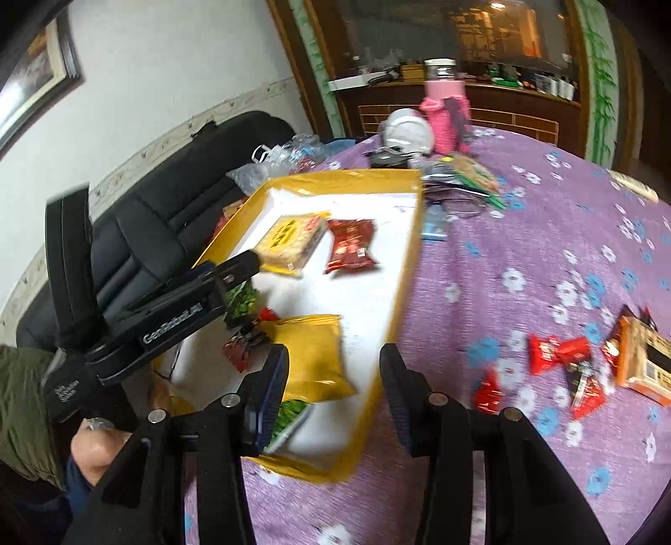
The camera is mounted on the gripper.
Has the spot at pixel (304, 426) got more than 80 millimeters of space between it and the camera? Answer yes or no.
yes
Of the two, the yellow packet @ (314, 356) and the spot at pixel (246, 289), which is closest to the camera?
the yellow packet @ (314, 356)
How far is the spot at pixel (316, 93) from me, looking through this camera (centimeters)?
about 128.6 centimeters
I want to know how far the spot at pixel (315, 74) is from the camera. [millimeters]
about 1200 millimeters
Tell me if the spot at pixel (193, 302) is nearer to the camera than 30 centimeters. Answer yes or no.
yes
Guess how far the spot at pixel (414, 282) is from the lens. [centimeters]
about 23.6 centimeters
